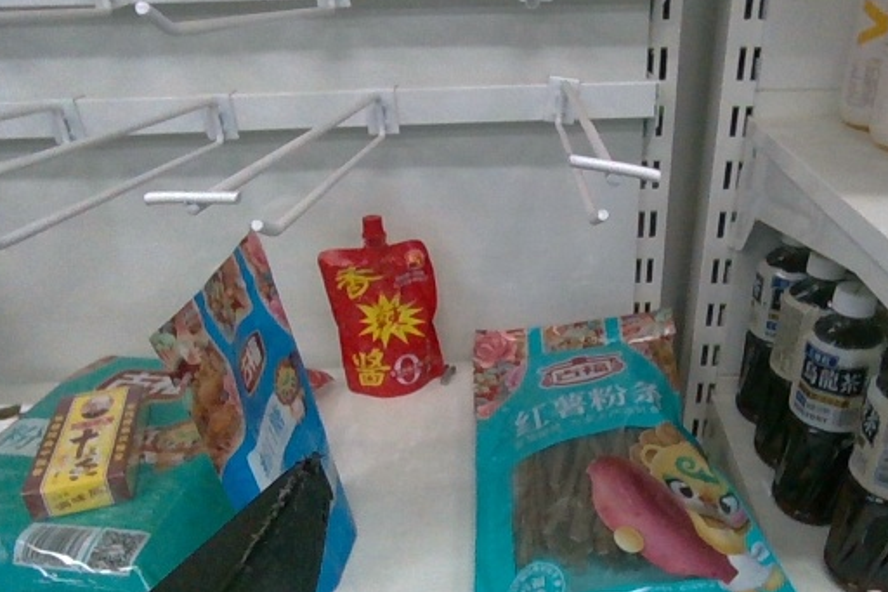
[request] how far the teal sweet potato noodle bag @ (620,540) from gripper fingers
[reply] The teal sweet potato noodle bag @ (620,540) is 36.7 cm away.
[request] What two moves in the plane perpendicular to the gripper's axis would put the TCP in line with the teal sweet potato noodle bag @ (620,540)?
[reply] The in-plane displacement from the gripper axis to the teal sweet potato noodle bag @ (620,540) amounts to 4.0 cm right and 27.4 cm down.
